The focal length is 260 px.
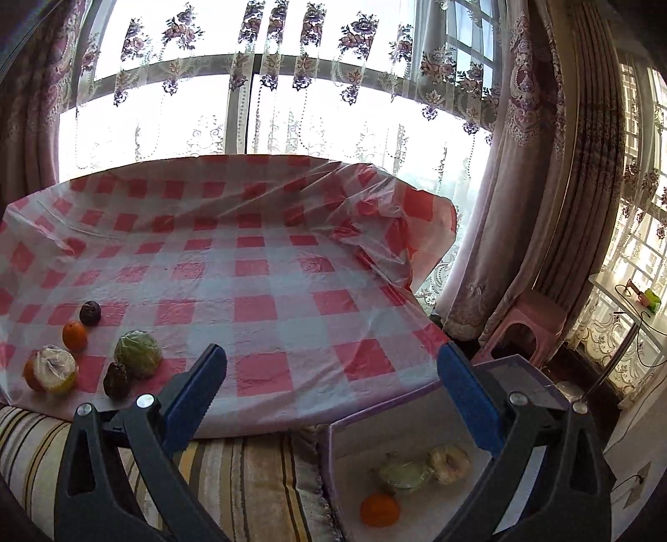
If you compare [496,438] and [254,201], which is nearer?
[496,438]

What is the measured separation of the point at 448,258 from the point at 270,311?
998 millimetres

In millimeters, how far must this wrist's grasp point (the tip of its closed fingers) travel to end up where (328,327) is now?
193

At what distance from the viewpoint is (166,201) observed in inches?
21.42

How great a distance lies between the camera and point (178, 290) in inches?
13.28

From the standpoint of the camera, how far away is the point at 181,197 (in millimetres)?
561

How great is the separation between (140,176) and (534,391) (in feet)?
3.14

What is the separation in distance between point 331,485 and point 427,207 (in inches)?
16.50

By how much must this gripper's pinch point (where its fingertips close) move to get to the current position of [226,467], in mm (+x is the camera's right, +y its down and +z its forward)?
(-87, 119, 22)

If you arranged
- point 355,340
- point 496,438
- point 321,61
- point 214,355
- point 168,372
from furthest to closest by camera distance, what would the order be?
point 321,61, point 355,340, point 168,372, point 214,355, point 496,438

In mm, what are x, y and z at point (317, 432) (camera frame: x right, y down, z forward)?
(-16, 165, 233)

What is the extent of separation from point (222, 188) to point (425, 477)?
0.71 metres

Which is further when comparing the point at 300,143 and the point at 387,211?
the point at 300,143

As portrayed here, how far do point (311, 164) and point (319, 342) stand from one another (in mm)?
532

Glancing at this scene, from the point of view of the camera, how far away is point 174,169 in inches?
21.70

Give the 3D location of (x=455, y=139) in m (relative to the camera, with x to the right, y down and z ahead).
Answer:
(0.483, -0.529, 0.824)

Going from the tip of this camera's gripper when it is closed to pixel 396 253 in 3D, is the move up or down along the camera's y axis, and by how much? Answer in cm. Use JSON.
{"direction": "up", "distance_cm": 7.1}

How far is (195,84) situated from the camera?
0.55 m

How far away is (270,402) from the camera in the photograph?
0.21 m

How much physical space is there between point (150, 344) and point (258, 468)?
167 millimetres

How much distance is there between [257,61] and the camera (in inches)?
21.38

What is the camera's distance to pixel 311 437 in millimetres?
235

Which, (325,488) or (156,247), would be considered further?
(156,247)

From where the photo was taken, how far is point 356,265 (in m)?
0.47

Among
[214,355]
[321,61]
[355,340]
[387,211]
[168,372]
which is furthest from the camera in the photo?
[321,61]

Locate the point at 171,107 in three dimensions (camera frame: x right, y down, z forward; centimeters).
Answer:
(-48.3, -50.2, 53.6)

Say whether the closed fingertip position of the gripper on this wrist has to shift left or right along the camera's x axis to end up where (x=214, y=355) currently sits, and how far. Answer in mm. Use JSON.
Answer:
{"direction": "left", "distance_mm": 51}
